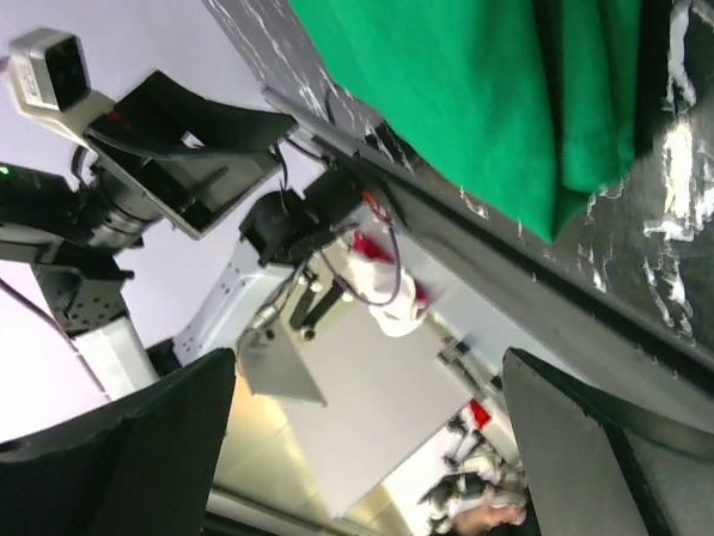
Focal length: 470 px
How far to the side of the end effector does the green cloth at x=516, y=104 lie? [centimetres] It's 4.1 cm right.
What's the along-axis gap between the gripper tips and the green cloth? [centimetres] Roughly 4.1 cm ahead of the tips.
